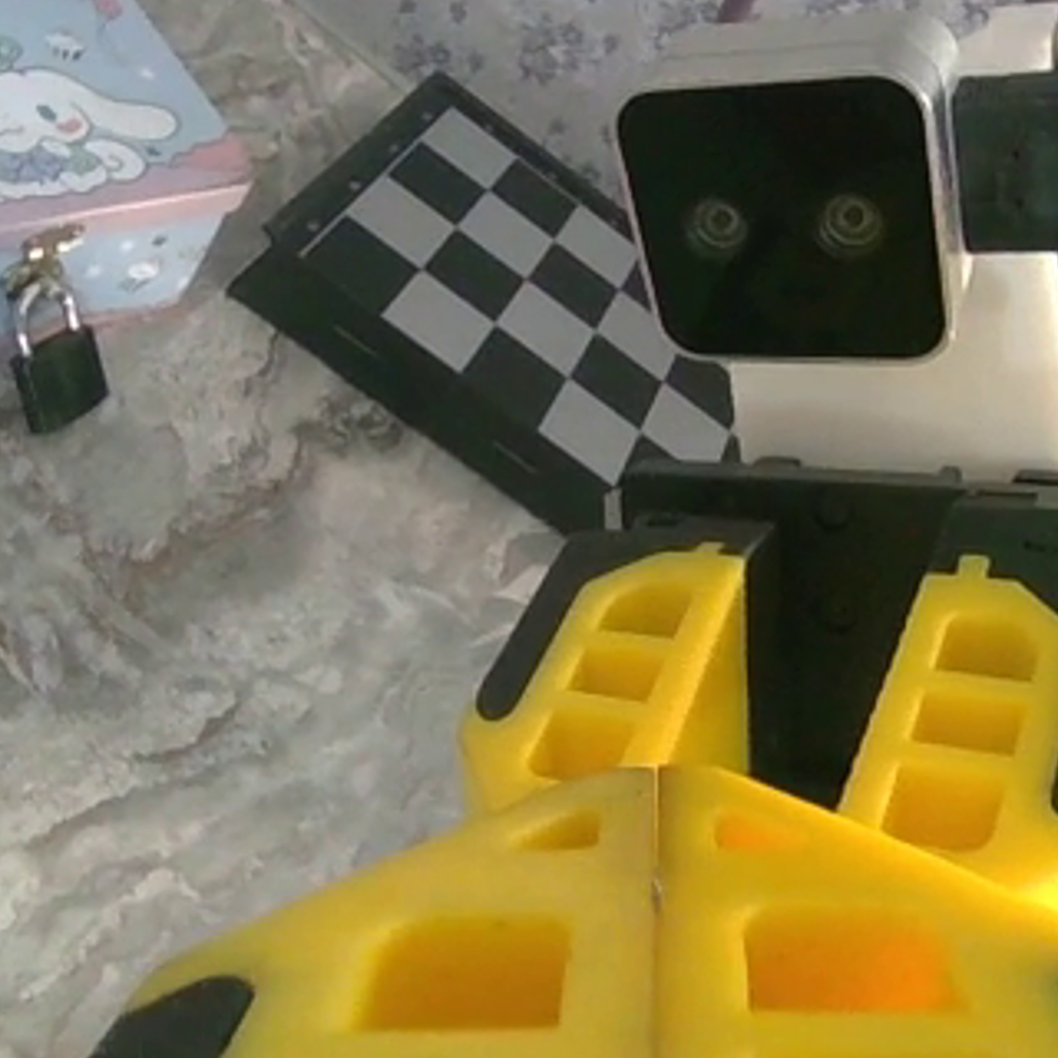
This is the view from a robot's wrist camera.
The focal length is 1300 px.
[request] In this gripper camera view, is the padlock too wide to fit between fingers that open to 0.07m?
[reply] nope
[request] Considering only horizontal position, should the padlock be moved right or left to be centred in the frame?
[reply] right
